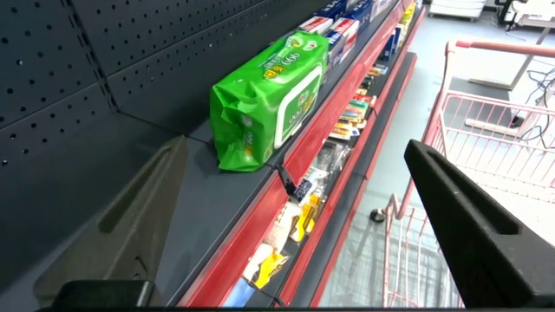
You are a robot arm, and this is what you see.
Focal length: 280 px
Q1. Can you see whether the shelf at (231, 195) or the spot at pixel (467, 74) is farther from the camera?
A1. the spot at pixel (467, 74)

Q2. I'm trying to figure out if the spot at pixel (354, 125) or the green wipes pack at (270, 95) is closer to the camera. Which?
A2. the green wipes pack at (270, 95)

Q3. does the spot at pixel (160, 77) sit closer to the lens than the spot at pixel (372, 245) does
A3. yes

